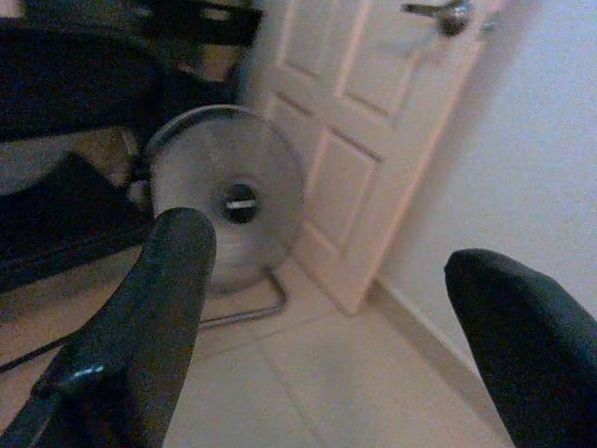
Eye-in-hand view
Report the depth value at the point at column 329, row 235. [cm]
Roughly 109.1 cm.
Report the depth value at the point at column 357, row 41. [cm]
Roughly 91.7 cm.
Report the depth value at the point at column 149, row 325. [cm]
Roughly 6.3 cm.
